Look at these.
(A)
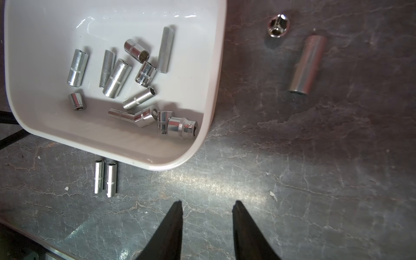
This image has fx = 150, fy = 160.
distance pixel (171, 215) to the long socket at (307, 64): 155 millimetres
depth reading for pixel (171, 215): 80 millimetres
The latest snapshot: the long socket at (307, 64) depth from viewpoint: 130 millimetres
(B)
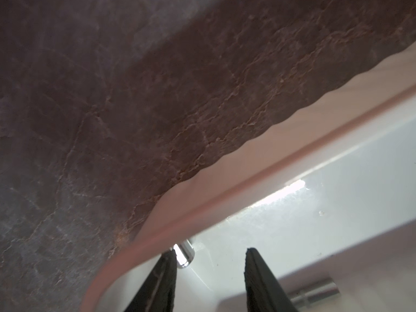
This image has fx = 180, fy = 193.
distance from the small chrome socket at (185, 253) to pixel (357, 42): 152 millimetres
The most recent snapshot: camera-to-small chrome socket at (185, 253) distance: 123 millimetres
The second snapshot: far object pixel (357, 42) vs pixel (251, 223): pixel (251, 223)
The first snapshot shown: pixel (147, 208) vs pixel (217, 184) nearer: pixel (217, 184)
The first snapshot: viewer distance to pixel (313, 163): 150 millimetres
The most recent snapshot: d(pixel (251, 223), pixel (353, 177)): 72 millimetres
